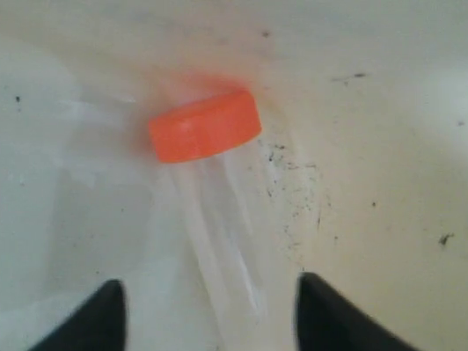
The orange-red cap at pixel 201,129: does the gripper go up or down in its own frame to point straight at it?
up
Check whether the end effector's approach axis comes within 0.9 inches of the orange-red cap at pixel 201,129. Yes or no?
no
